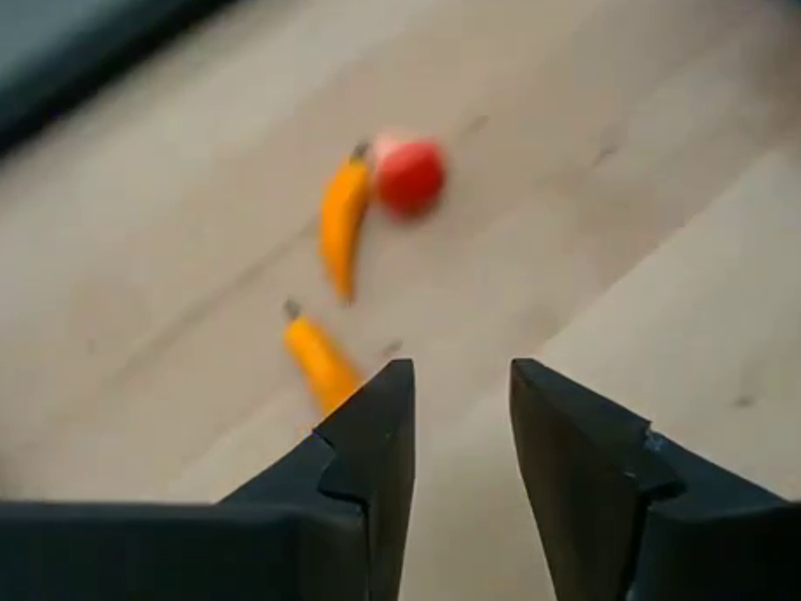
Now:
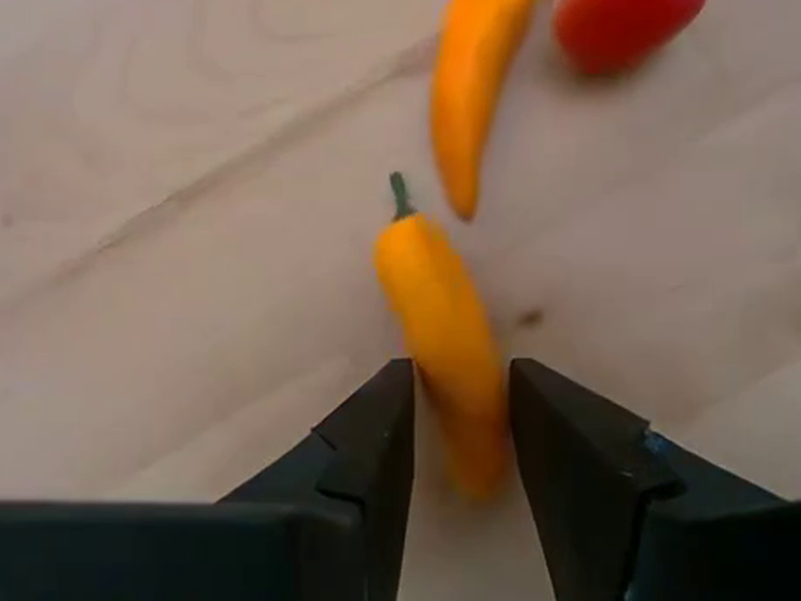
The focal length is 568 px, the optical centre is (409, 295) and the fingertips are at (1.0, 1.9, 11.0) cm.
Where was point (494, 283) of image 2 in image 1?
[367, 336]
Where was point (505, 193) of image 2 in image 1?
[370, 287]
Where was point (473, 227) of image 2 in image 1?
[352, 309]
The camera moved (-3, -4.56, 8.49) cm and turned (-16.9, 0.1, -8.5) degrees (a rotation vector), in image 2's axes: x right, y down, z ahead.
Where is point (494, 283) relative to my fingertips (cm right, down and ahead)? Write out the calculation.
Match in image 1: (367, 336)
Lens distortion: small
Without the rotation = (367, 336) rotated by (16.9, -0.1, 8.5) degrees = (372, 160)
Shift in y = 160 − 283 = -123 px
Pixels from centre = 160 − 295 = -135 px
Depth = (focal length × move down − pixels from centre × move ahead) / shift = (568 × (-4.56) − (-135) × 8.49) / (-123) = (-2590.08 − (-1146.15)) / (-123) = -1443.93 / (-123) = 11.7 cm
Right of the camera = (x − centre x) × depth / focal length = (494 − 409) × 11.7 / 568 = 1.8 cm
Down from the camera = (y − centre y) × depth / focal length = (283 − 295) × 11.7 / 568 = -0.2 cm
From the fingertips = (right, down, depth) − fingertips = (1.8, -0.2, 11.7) − (1.0, 1.9, 11.0) = (0.8, -2.1, 0.7) cm
Between the fingers? maybe
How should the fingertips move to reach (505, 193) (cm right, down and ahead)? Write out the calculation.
Match in image 1: (370, 287)
Lens distortion: small
Without the rotation = (370, 287) rotated by (16.9, -0.1, 8.5) degrees = (382, 108)
Shift in x = 382 − 505 = -123 px
Pixels from centre = 382 − 409 = -27 px
Depth = (focal length × move right − pixels from centre × move ahead) / shift = (568 × (-3) − (-27) × 8.49) / (-123) = (-1704 − (-229.23)) / (-123) = -1474.77 / (-123) = 12.0 cm
Right of the camera = (x − centre x) × depth / focal length = (505 − 409) × 12.0 / 568 = 2.0 cm
Down from the camera = (y − centre y) × depth / focal length = (193 − 295) × 12.0 / 568 = -2.2 cm
From the fingertips = (right, down, depth) − fingertips = (2.0, -2.2, 12.0) − (1.0, 1.9, 11.0) = (1.0, -4.1, 1.0) cm
Between the fingers? no
